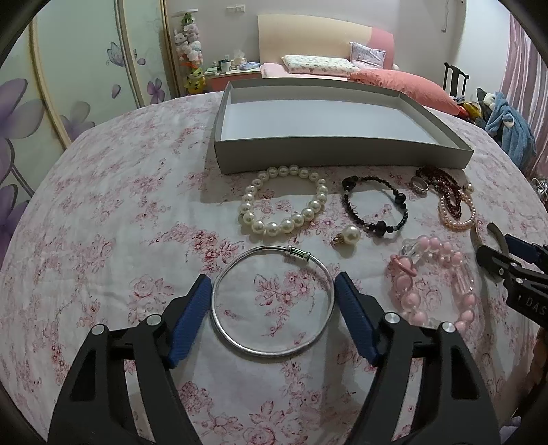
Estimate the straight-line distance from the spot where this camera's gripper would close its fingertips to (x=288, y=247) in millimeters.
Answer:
22

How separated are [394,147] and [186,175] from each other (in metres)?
0.20

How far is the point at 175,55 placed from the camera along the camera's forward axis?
1.38 meters

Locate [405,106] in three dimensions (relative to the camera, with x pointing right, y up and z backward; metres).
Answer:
(0.250, 0.219, -0.298)

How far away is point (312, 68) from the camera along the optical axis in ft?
4.57

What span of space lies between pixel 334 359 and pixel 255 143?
0.16m

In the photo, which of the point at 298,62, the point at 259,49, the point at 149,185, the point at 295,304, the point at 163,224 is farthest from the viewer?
the point at 259,49

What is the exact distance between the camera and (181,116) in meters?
0.28

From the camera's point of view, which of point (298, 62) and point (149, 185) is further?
point (298, 62)

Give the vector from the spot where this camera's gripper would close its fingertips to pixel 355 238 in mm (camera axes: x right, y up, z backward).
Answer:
(55, 24, -3)

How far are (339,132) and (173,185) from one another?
19.5 cm

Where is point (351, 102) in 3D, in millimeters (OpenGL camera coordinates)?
(135, 207, -303)

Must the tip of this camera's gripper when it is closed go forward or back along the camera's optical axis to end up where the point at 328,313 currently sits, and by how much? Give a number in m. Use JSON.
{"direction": "back", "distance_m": 0.020}

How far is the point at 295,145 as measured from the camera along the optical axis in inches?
6.49

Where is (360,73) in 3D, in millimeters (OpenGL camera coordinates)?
(598, 1025, -1091)

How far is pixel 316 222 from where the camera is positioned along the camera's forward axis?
151 mm

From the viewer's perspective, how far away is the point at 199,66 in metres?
1.51

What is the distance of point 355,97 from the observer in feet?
1.01

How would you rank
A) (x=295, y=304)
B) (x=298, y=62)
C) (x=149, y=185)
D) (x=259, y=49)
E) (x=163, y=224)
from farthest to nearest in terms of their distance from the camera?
1. (x=259, y=49)
2. (x=298, y=62)
3. (x=149, y=185)
4. (x=163, y=224)
5. (x=295, y=304)

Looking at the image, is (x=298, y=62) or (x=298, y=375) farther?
(x=298, y=62)

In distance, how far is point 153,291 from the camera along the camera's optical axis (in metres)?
0.12

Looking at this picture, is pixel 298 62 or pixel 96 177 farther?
pixel 298 62

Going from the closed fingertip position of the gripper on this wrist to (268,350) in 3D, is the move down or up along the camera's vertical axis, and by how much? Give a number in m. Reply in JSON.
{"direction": "down", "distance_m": 0.034}

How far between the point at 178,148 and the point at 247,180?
107 mm

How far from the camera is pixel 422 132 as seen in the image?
0.26m

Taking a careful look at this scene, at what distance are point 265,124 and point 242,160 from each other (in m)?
0.10

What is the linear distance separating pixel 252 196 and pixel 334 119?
18.3 cm
